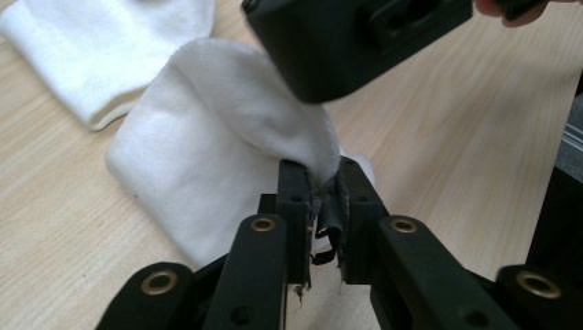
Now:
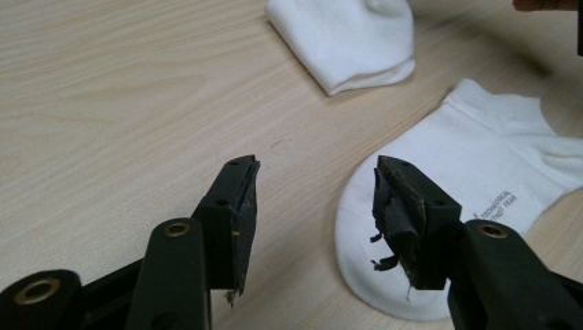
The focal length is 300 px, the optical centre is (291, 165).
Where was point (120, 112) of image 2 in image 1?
out of view
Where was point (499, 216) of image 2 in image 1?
hidden
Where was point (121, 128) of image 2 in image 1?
out of view
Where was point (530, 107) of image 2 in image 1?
hidden
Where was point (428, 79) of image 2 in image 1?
hidden
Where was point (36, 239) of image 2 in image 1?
out of view
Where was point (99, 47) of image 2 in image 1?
out of view
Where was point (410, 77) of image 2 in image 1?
hidden
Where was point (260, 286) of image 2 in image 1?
out of view
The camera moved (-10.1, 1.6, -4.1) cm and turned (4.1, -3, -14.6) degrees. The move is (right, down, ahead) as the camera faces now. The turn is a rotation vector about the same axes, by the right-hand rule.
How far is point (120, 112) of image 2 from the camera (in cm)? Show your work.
Match in image 1: out of view, so can't triangulate
Depth ≈ 15.3 cm
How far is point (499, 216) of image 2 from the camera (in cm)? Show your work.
Match in image 1: hidden, so can't triangulate
Depth ≈ 16.0 cm
